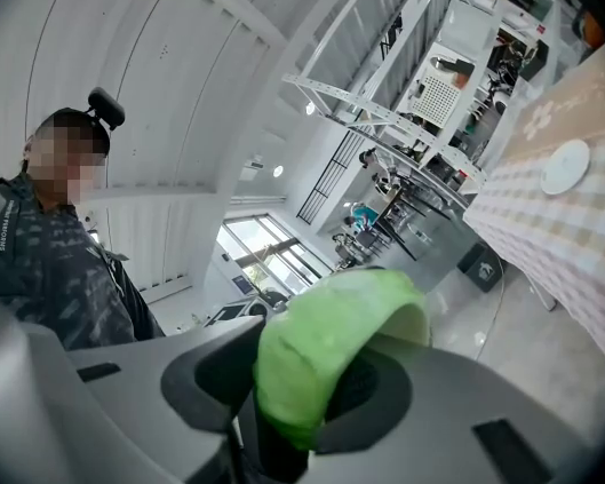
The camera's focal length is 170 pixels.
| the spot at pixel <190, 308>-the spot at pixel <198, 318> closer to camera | spot at pixel <198, 318> |
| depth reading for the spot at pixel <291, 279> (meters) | 4.5 |
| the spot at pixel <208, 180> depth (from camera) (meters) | 1.9 |
